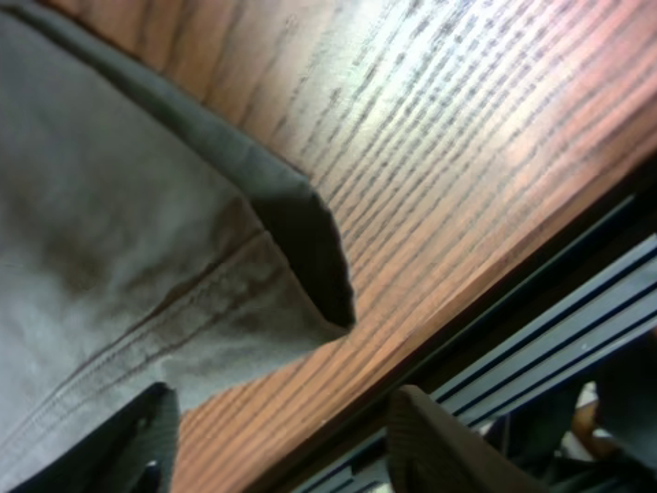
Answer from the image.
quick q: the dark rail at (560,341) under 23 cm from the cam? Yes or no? yes
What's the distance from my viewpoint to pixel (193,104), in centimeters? about 9.2 cm
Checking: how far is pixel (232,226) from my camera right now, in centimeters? about 11.4 cm
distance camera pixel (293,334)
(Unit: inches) about 5.5 in
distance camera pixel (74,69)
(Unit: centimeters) about 7.9 cm
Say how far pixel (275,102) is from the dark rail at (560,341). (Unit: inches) about 5.6 in
